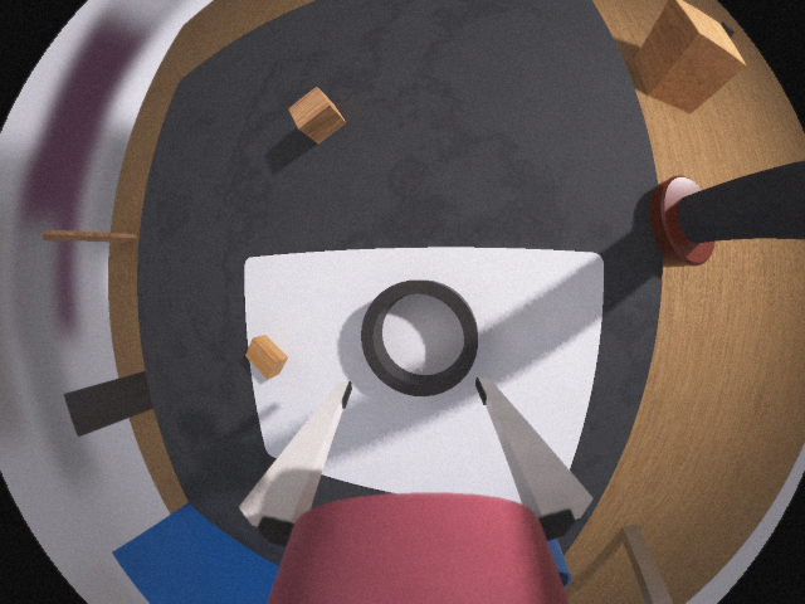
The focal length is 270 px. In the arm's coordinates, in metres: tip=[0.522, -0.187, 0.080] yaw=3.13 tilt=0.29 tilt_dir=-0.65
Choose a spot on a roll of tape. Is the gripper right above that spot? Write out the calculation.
Roll of tape: at (389, 365)
Spot straight below the gripper: (433, 351)
Error right in the image ≈ -0.038 m
Error up in the image ≈ -0.010 m
Image right, in the arm's axes = (cos(yaw), sin(yaw)) = (cos(3.13), sin(3.13)) = (-1.000, 0.012)
Image up, in the arm's axes = (-sin(yaw), cos(yaw)) = (-0.012, -1.000)
Move = error right × image right + error up × image up = -0.038 × (-1.000, 0.012) + (-0.010) × (-0.012, -1.000) = (0.038, 0.010) m
New position = tip + move = (0.522, -0.187) + (0.038, 0.010) = (0.560, -0.177) m
Distance to move = √(0.038² + 0.010²) = 0.039 m
Lined up (within 0.02 m)? 0.039 ≥ 0.02, so no
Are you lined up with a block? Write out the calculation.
Block: at (266, 356)
Spot straight below the gripper: (433, 351)
Error right in the image ≈ -0.177 m
Error up in the image ≈ -0.010 m
Image right, in the arm's axes = (cos(yaw), sin(yaw)) = (cos(3.13), sin(3.13)) = (-1.000, 0.012)
Image up, in the arm's axes = (-sin(yaw), cos(yaw)) = (-0.012, -1.000)
Move = error right × image right + error up × image up = -0.177 × (-1.000, 0.012) + (-0.010) × (-0.012, -1.000) = (0.177, 0.008) m
New position = tip + move = (0.522, -0.187) + (0.177, 0.008) = (0.699, -0.179) m
Distance to move = √(0.177² + 0.008²) = 0.177 m
Lined up (within 0.02 m)? 0.177 ≥ 0.02, so no
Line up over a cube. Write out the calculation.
Cube: at (316, 116)
Spot straight below the gripper: (433, 351)
Error right in the image ≈ -0.099 m
Error up in the image ≈ 0.232 m
Image right, in the arm's axes = (cos(yaw), sin(yaw)) = (cos(3.13), sin(3.13)) = (-1.000, 0.012)
Image up, in the arm's axes = (-sin(yaw), cos(yaw)) = (-0.012, -1.000)
Move = error right × image right + error up × image up = -0.099 × (-1.000, 0.012) + 0.232 × (-0.012, -1.000) = (0.096, -0.233) m
New position = tip + move = (0.522, -0.187) + (0.096, -0.233) = (0.618, -0.420) m
Distance to move = √(0.096² + (-0.233)²) = 0.252 m
Lined up before the move (within 0.02 m)? 0.252 ≥ 0.02, so no
